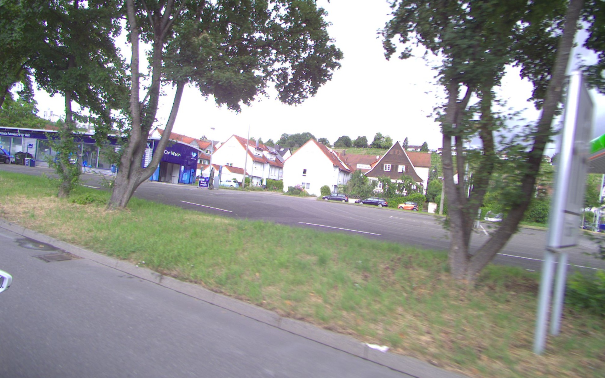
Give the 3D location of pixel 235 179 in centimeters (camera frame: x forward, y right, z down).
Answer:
(5595, -1226, -314)

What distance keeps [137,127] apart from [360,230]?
7.27 meters

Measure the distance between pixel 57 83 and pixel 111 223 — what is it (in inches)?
207

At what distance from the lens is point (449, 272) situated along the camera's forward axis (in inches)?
195

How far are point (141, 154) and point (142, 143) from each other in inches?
11.7

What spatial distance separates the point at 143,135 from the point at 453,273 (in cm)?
818

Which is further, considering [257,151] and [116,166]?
[257,151]

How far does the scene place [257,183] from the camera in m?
64.0

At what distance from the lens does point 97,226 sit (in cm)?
647

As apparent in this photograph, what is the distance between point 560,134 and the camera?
138 inches

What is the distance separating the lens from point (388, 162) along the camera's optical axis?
52.0 metres

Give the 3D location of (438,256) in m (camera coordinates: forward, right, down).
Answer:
(6.22, 2.69, 1.14)

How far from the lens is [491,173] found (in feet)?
15.5

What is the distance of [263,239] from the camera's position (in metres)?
6.11

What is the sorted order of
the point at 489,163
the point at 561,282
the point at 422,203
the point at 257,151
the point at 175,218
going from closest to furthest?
the point at 561,282 → the point at 489,163 → the point at 175,218 → the point at 422,203 → the point at 257,151

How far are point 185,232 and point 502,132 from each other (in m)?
5.84

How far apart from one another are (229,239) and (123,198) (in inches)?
155

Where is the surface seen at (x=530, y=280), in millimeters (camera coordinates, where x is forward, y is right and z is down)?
(5341, 3889, 1372)

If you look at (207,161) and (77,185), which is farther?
(207,161)

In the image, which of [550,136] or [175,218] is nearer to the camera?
[550,136]

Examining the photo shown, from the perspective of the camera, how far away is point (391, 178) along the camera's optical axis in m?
52.2

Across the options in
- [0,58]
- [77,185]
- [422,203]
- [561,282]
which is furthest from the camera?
[422,203]

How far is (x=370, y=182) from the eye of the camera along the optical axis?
165 feet
